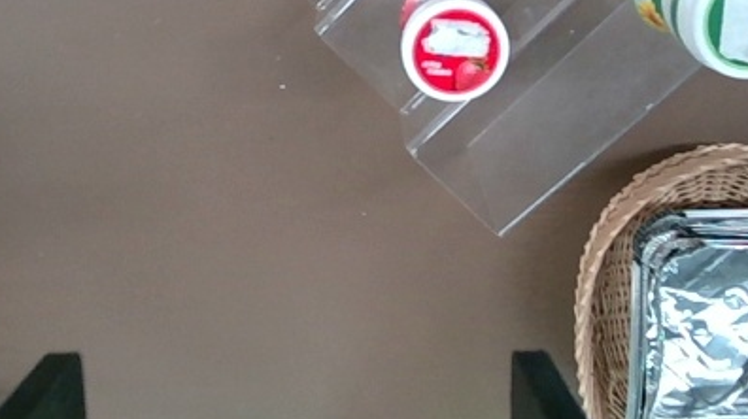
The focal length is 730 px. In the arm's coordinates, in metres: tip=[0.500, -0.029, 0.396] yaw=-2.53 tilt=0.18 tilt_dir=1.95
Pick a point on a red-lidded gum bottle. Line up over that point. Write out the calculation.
Red-lidded gum bottle: at (454, 42)
Going straight down, the gripper lands at: (358, 14)
Error right in the picture ≈ 0.054 m
Error up in the picture ≈ 0.017 m, after correcting for the viewing angle (in raw pixels, the point is below the landing spot)
Picture right, in the arm's axes = (cos(yaw), sin(yaw)) = (cos(-2.53), sin(-2.53)) = (-0.819, -0.574)
Picture up, in the arm's axes = (-sin(yaw), cos(yaw)) = (0.574, -0.819)
Move = error right × picture right + error up × picture up = 0.054 × (-0.819, -0.574) + 0.017 × (0.574, -0.819) = (-0.034, -0.045) m
Target = tip + move = (0.500, -0.029) + (-0.034, -0.045) = (0.466, -0.074) m
Length of the move = √((-0.034)² + (-0.045)²) = 0.056 m
Lined up already (within 0.02 m)? 0.056 ≥ 0.02, so no
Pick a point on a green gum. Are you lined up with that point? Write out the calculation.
Green gum: at (733, 8)
Going straight down, the gripper lands at: (358, 14)
Error right in the picture ≈ 0.163 m
Error up in the picture ≈ 0.044 m
Picture right, in the arm's axes = (cos(yaw), sin(yaw)) = (cos(-2.53), sin(-2.53)) = (-0.819, -0.574)
Picture up, in the arm's axes = (-sin(yaw), cos(yaw)) = (0.574, -0.819)
Move = error right × picture right + error up × picture up = 0.163 × (-0.819, -0.574) + 0.044 × (0.574, -0.819) = (-0.108, -0.130) m
Target = tip + move = (0.500, -0.029) + (-0.108, -0.130) = (0.392, -0.159) m
Length of the move = √((-0.108)² + (-0.130)²) = 0.169 m
Lined up (within 0.02 m)? 0.169 ≥ 0.02, so no
